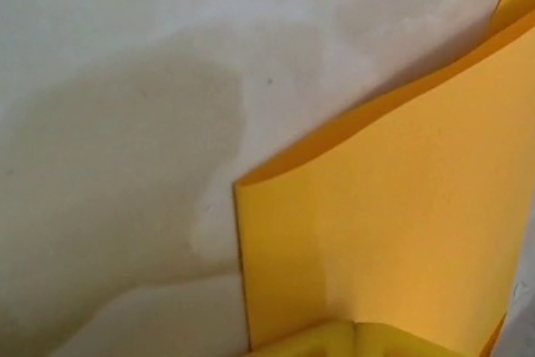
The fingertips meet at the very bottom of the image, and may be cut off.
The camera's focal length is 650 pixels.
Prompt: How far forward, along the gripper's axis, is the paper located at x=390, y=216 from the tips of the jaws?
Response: I'd say 1.2 cm.

